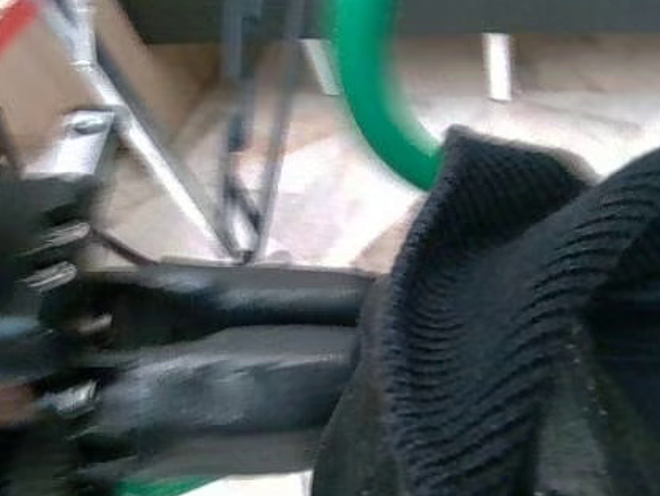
Input: Estimate how far from the lens the spot at (x=561, y=266) is.
a) 11 cm
b) 6 cm
Output: b
Input: Less than 4 cm between the lens and the spot at (x=431, y=460)?
a) Yes
b) No
Output: b
Input: Quick one: depth of the spot at (x=458, y=387)?
a) 9 cm
b) 15 cm
c) 6 cm
Output: c
